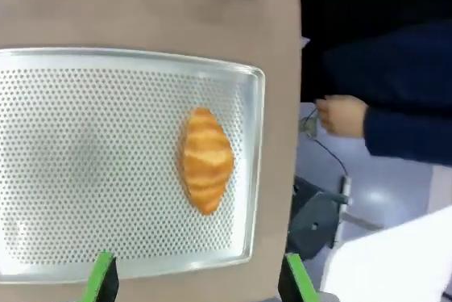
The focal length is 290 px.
With a close-up lens at one fixed working distance, which of the perforated tray seen at (78, 127) or the golden croissant would take less scanning to image completely?

the golden croissant

Would the perforated tray seen at (78, 127) slide through a gap that the golden croissant only barely fits through?

no

To reach the perforated tray seen at (78, 127) from the image centre, should the gripper move towards or away from the image's right edge?

away from

